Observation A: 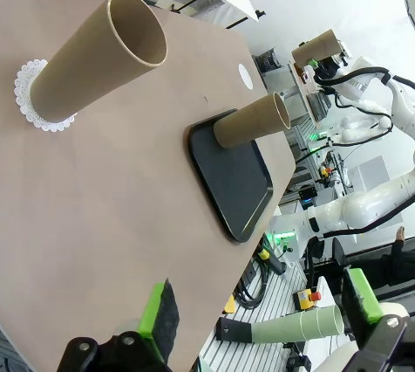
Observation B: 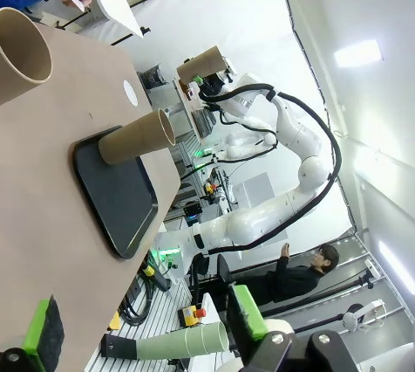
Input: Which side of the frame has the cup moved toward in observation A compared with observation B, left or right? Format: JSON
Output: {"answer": "right"}
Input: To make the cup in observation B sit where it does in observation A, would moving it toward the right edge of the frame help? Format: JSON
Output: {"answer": "yes"}
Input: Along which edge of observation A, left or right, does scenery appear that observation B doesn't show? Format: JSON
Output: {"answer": "left"}
